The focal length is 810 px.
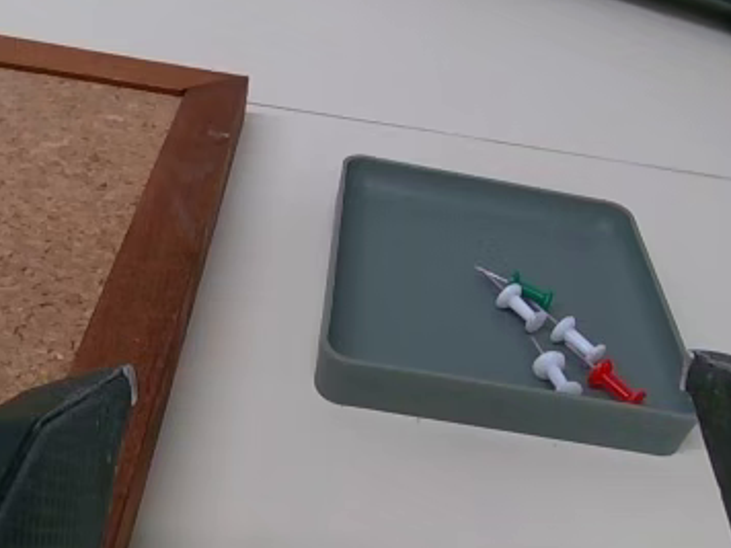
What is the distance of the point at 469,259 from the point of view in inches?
9.22

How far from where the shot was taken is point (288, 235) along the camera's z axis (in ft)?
0.736

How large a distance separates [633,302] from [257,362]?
0.383ft

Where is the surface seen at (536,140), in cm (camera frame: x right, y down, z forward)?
(6.8, -5.3, 32.3)

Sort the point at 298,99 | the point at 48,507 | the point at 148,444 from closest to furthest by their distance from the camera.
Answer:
the point at 48,507 < the point at 148,444 < the point at 298,99

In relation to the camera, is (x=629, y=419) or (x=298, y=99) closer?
(x=629, y=419)

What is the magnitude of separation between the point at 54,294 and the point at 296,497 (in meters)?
0.073

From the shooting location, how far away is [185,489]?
5.95 inches

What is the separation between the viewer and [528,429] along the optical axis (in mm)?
188

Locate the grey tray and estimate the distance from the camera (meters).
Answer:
(385,302), 0.208 meters

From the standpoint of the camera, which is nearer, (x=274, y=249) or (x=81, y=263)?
(x=81, y=263)

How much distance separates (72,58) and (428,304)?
0.153 meters

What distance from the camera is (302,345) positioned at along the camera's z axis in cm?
19.1

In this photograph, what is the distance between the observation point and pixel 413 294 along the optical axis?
214mm

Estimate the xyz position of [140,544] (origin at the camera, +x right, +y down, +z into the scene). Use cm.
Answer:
(-4.0, 4.9, 14.0)

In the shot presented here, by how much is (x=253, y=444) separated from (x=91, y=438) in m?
0.084

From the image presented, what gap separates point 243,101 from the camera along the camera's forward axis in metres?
0.268

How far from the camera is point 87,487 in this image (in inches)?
3.21
